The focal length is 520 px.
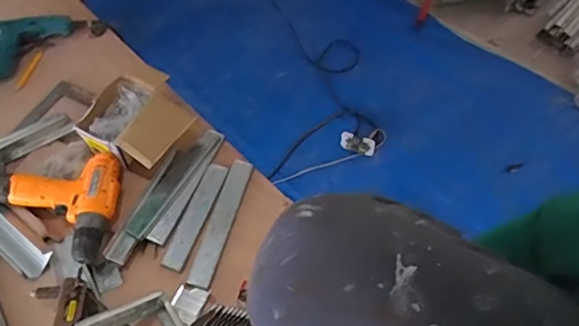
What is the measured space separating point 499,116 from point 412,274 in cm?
157.7

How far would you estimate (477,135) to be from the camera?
1710 millimetres

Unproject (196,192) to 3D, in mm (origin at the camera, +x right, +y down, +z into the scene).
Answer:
(-159, 50, 886)

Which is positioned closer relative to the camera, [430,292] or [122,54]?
[430,292]

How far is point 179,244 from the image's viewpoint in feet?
2.724

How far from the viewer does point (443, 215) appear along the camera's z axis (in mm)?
1656

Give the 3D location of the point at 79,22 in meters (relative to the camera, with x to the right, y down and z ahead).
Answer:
(-0.453, -0.303, 1.120)

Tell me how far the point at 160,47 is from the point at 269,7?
17.18 inches

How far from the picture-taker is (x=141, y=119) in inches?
33.86

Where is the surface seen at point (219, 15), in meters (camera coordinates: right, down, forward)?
(-0.266, -0.558, 1.973)

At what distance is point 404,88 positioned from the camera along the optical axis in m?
1.830

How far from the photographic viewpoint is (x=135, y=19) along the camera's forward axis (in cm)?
199.8

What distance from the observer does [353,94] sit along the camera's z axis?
1.846m

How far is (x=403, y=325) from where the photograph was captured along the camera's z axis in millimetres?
297

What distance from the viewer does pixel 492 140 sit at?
1.677 meters

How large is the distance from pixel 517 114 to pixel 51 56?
1.423 metres

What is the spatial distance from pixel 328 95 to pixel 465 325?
1.604 metres

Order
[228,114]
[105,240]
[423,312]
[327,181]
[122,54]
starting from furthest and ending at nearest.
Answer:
1. [228,114]
2. [327,181]
3. [122,54]
4. [105,240]
5. [423,312]

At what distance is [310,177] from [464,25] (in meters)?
0.881

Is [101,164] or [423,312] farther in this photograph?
[101,164]

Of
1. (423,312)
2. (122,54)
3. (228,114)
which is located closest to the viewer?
(423,312)

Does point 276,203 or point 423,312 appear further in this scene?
point 276,203

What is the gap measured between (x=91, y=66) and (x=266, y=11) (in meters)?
1.037
